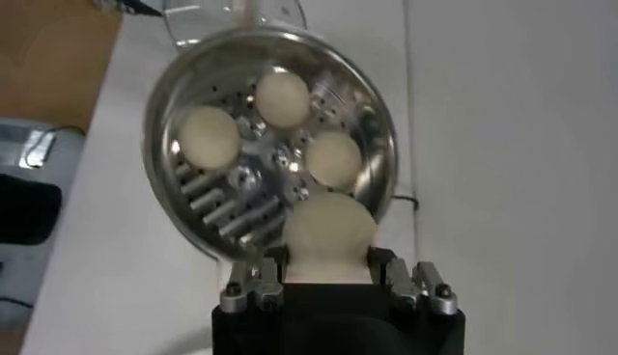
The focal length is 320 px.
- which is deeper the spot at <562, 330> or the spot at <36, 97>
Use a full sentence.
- From the camera's viewpoint, the farther of the spot at <562, 330> and the spot at <36, 97> is the spot at <36, 97>.
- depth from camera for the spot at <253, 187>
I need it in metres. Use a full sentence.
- The estimated depth of the spot at <253, 187> from the camera is 0.405 m.
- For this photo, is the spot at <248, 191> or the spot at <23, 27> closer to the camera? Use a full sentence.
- In the depth comparison of the spot at <248, 191> and the spot at <23, 27>, the closer one is the spot at <248, 191>.
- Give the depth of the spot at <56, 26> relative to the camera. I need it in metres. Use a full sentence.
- The distance from the camera to the spot at <56, 26> comes out to 1.276 m.
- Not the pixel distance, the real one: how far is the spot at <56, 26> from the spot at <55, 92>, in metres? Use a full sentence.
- Measured point to point, the spot at <56, 26> and the spot at <55, 92> are 0.303 m apart.
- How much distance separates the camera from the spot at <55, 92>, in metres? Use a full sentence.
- The spot at <55, 92> lies at roughly 1.199 m from the camera.
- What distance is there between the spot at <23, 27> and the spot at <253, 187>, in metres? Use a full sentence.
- The distance from the spot at <23, 27> to the spot at <253, 187> is 1.492 m.
